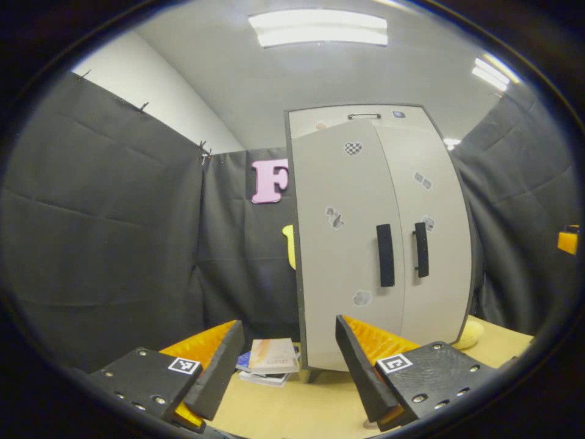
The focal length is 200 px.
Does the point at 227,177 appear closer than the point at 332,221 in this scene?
No

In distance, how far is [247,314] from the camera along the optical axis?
79.3 cm

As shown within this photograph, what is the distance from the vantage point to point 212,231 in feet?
2.835

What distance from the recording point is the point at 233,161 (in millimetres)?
906

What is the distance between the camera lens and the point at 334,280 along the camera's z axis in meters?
0.397

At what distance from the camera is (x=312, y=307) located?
0.405m

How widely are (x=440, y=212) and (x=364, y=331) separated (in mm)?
378

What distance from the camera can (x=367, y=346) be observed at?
81 mm

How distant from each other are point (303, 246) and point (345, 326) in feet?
1.085

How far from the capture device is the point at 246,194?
0.885 metres

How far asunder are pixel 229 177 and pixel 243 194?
0.131 m

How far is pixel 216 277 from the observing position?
83.5cm

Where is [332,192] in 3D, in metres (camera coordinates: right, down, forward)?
(0.091, -0.069, 0.433)

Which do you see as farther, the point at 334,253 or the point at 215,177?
the point at 215,177

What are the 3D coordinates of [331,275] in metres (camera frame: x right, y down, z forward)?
(0.085, 0.139, 0.402)

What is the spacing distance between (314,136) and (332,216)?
0.252 metres

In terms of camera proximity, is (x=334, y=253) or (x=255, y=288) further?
(x=255, y=288)
